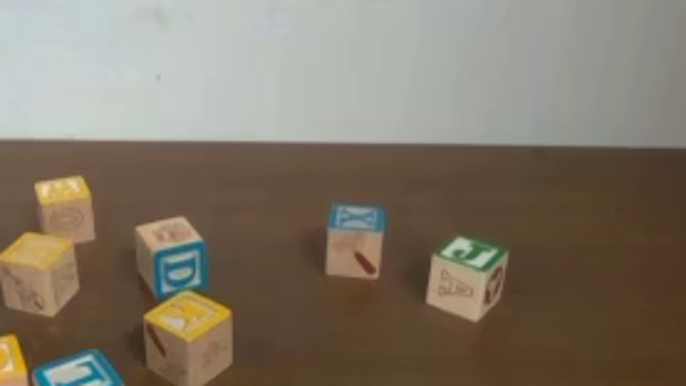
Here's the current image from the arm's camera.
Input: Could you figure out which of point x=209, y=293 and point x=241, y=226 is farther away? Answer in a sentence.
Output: Point x=241, y=226 lies farther out.
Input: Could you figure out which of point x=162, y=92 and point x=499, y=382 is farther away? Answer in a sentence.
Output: Point x=162, y=92 lies farther out.
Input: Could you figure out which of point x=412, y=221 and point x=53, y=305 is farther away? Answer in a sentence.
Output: Point x=412, y=221 lies farther out.
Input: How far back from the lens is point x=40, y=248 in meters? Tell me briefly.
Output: Estimated at 0.407 m.
